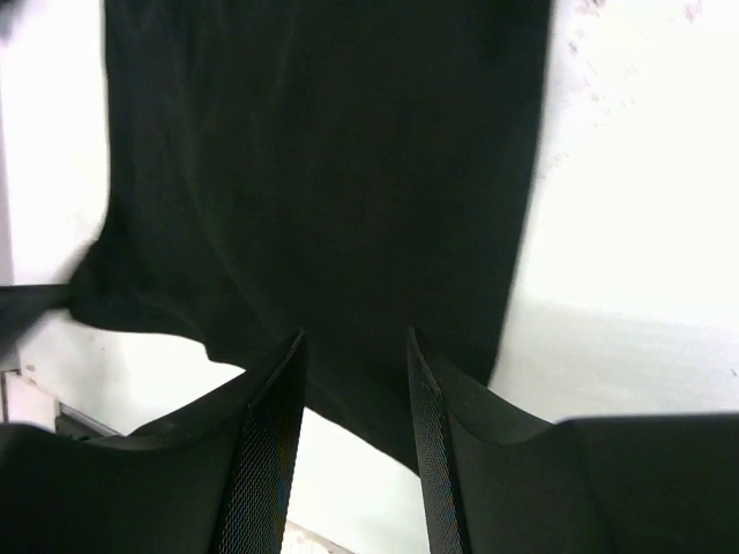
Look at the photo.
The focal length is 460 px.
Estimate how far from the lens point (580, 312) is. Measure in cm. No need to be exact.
18
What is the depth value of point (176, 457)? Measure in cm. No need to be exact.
5
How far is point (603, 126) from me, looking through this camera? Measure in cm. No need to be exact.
17
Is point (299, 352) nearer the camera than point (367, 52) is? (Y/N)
Y.
